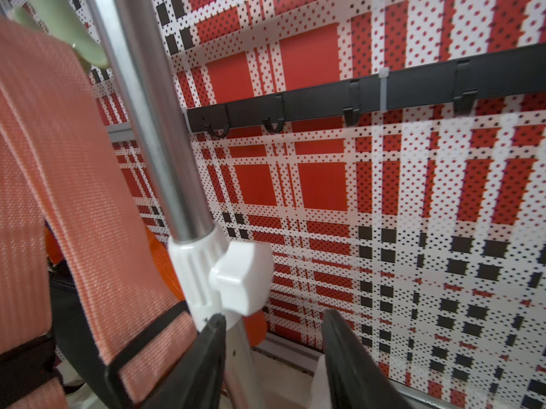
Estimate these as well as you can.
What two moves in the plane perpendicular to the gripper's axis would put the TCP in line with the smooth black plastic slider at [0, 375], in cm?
left: 18 cm and down: 7 cm
